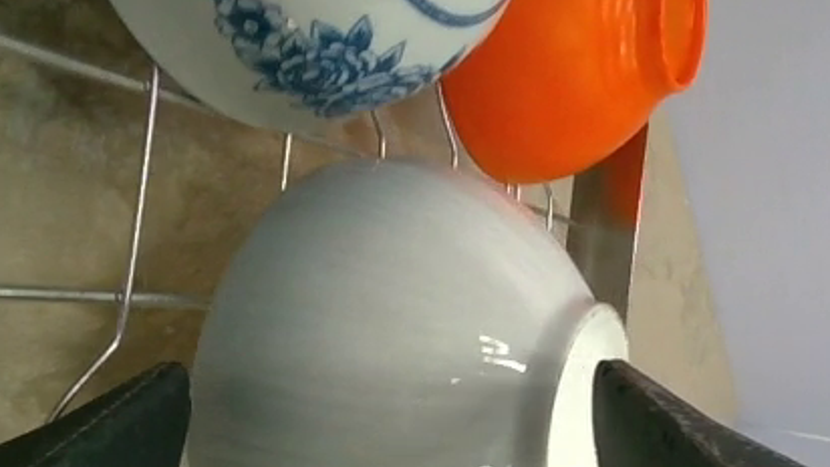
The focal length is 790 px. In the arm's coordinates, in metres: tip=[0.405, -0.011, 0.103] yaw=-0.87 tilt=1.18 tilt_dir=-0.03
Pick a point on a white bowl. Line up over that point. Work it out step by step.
White bowl: at (385, 461)
Spot straight below the gripper: (386, 377)
Error right in the picture: about -0.002 m
Error up in the picture: about -0.016 m
Picture right, in the arm's axes = (cos(yaw), sin(yaw)) = (cos(-0.87), sin(-0.87)) = (0.645, -0.764)
Picture up, in the arm's axes = (-sin(yaw), cos(yaw)) = (0.764, 0.645)
Move = error right * picture right + error up * picture up = -0.002 * (0.645, -0.764) + (-0.016) * (0.764, 0.645) = (-0.014, -0.009) m
Goal = tip + move = (0.405, -0.011) + (-0.014, -0.009) = (0.391, -0.020) m
Distance to move = sqrt((-0.014)^2 + (-0.009)^2) = 0.017 m
Already lined up (within 0.02 m)? 0.017 < 0.02, so yes
